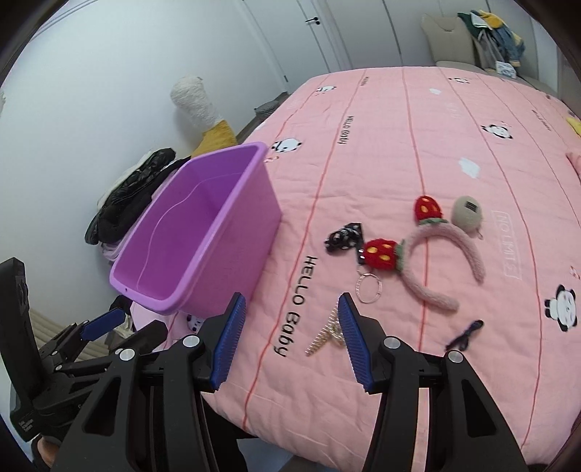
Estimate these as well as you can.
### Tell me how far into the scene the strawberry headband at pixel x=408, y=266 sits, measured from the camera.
Approximately 323 mm.

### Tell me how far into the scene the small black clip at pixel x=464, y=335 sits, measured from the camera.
Approximately 233 mm.

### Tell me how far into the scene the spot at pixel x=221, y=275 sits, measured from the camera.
Approximately 329 mm.

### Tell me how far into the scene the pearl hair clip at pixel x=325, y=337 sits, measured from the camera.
Approximately 337 mm.

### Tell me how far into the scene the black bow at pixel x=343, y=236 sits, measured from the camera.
Approximately 397 mm.

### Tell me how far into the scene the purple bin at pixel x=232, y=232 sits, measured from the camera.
Approximately 340 mm.

